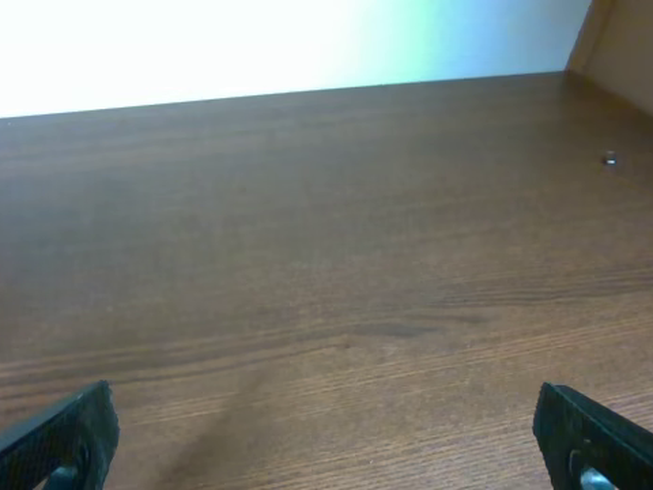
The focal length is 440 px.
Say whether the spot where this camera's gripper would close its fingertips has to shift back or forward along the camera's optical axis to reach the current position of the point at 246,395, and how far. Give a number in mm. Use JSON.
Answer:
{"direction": "forward", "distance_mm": 163}

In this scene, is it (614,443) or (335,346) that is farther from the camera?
(335,346)

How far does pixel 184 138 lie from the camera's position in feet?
1.638

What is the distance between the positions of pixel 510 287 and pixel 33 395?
1.049 ft

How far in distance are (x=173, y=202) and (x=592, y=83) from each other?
0.614m

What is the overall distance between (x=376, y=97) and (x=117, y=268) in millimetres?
404

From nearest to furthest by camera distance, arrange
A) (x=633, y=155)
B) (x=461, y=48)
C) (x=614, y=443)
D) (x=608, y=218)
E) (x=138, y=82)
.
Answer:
(x=614, y=443) → (x=608, y=218) → (x=633, y=155) → (x=138, y=82) → (x=461, y=48)

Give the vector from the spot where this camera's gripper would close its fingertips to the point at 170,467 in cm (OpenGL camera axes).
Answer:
(-8.1, -8.0, -13.2)

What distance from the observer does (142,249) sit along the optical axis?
1.162 ft

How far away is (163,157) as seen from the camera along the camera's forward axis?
46.7 centimetres

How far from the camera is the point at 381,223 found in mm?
383

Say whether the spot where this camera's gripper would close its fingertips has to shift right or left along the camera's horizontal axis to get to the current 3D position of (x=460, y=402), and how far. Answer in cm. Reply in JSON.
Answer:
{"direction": "right", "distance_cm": 7.7}

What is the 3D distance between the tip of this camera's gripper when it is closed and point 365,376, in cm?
18.0

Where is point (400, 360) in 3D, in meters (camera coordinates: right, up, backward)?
(0.046, -0.072, -0.277)

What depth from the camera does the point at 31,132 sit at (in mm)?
507

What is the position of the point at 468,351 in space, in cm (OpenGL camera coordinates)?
(9.1, -6.8, -28.2)

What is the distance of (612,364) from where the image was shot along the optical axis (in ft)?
0.902

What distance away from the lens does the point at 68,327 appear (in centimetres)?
29.5

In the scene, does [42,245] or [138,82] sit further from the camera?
[138,82]

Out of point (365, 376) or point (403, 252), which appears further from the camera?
point (403, 252)

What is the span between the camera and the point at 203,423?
9.62 inches

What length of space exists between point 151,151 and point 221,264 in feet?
0.681

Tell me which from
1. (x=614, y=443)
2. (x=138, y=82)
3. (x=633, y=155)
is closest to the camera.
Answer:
(x=614, y=443)

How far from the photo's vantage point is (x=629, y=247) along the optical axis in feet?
1.187

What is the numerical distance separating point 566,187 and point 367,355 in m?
0.287

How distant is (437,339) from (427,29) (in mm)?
467

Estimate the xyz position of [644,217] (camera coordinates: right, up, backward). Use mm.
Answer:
(287, 25, -393)
